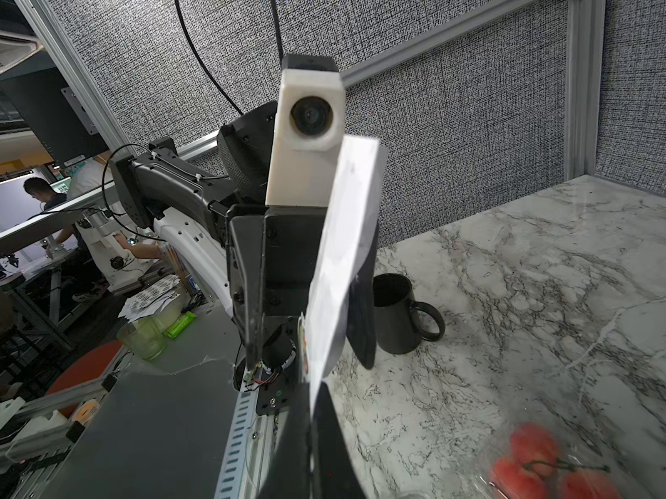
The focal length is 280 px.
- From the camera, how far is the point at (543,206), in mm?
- 683mm
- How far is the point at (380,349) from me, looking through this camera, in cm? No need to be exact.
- 51cm
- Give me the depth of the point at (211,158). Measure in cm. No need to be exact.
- 69cm
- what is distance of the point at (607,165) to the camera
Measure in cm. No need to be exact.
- 71cm
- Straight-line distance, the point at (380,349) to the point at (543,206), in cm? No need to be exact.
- 51cm
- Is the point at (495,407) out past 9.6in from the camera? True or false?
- True
